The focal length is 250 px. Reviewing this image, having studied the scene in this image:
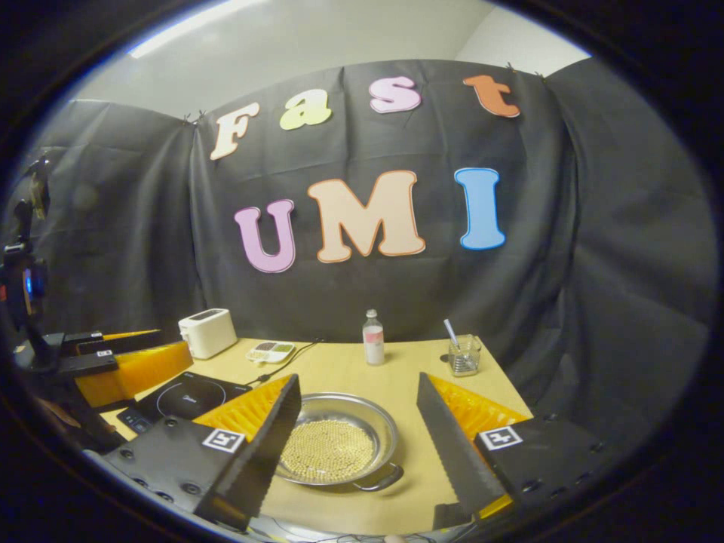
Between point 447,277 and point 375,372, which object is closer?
point 375,372

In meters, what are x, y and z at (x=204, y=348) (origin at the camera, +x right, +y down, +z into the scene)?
(-0.544, 0.295, 0.667)

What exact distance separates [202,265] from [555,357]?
1606 mm

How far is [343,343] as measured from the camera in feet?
2.78

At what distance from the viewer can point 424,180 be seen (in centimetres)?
71.1

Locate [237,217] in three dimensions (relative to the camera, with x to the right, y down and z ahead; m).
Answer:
(-0.499, -0.249, 0.856)

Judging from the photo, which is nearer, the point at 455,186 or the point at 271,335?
the point at 455,186

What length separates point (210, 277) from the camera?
3.071 ft

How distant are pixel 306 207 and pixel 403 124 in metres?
0.48

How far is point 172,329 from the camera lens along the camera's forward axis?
0.75m

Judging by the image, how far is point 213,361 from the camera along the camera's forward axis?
661 mm

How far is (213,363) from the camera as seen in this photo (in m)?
0.65

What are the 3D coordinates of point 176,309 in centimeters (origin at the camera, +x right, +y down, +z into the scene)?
(-79.4, 17.6, 79.5)

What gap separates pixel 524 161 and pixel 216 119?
4.518 feet

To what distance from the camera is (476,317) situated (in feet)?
2.55

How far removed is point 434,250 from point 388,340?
404mm

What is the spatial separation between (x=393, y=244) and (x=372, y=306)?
0.25 meters

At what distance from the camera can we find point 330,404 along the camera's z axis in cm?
41.9

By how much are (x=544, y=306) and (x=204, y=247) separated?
142.4 centimetres

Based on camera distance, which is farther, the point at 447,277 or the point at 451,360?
the point at 447,277

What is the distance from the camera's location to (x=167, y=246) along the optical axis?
0.78 meters
